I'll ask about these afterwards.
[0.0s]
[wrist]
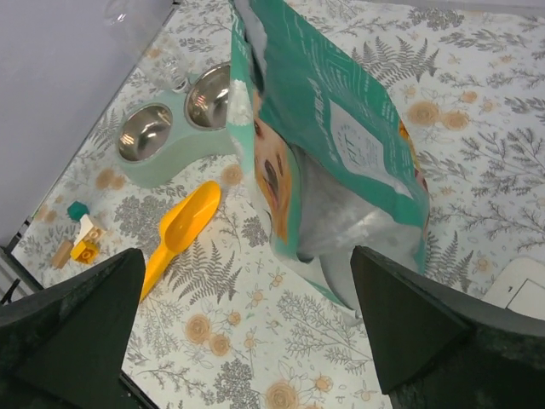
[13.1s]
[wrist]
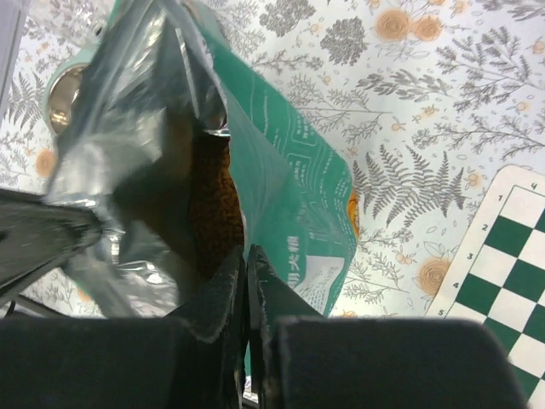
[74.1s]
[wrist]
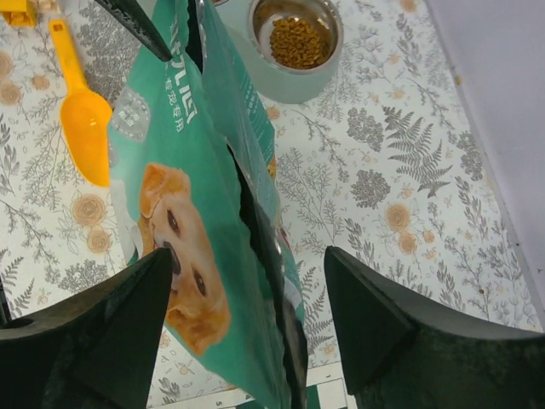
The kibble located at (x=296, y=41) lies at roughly 20.8 inches from the camera.
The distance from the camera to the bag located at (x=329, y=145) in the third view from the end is 7.7 inches.
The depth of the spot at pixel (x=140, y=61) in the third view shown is 8.9 inches.
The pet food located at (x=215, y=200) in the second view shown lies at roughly 6.1 inches from the camera.
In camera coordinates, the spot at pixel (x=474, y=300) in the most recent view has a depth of 22.5 inches.
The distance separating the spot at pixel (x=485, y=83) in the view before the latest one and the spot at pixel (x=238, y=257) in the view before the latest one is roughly 17.4 inches.
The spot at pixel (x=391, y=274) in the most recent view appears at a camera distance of 21.3 inches.
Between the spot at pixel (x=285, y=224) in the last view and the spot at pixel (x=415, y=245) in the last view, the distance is 8.0 inches.
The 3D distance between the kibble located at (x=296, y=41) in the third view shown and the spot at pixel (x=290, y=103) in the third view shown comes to 3.4 inches.
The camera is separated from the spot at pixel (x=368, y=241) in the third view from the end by 9.5 inches.
